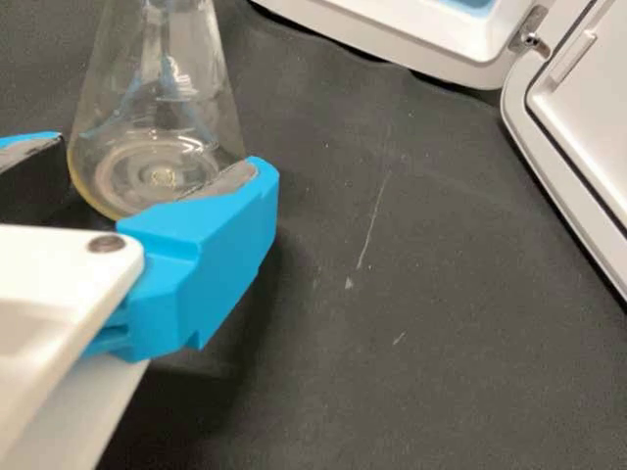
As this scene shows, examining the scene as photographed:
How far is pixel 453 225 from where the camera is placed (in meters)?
0.254

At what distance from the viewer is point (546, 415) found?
7.59 inches

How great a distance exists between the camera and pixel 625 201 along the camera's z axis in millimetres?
247

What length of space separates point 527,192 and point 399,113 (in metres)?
0.105

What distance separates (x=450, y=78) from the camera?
13.96 inches

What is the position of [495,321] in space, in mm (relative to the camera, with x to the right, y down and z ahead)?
(94, 44, 218)

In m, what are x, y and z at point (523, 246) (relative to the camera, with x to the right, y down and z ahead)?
(0.129, 0.006, 0.260)

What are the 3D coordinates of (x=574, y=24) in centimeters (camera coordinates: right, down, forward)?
(17.2, -13.7, 27.9)

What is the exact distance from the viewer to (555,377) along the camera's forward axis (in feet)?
0.680

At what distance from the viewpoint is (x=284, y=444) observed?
0.156 m

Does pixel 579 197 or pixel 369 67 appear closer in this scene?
pixel 579 197

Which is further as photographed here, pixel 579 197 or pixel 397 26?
pixel 397 26

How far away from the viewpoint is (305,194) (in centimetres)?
23.7

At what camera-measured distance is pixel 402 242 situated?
9.23 inches

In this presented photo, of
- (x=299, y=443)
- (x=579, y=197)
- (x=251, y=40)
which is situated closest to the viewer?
(x=299, y=443)

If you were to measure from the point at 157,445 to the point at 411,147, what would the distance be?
0.231 m

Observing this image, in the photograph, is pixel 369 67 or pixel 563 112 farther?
pixel 369 67

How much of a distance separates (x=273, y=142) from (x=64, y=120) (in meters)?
0.110

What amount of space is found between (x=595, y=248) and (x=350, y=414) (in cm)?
19.1

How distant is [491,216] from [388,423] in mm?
154

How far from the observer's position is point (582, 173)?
26.9 cm

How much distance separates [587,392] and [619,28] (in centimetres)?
21.1

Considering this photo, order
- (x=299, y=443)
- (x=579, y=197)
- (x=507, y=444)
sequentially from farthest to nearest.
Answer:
(x=579, y=197), (x=507, y=444), (x=299, y=443)
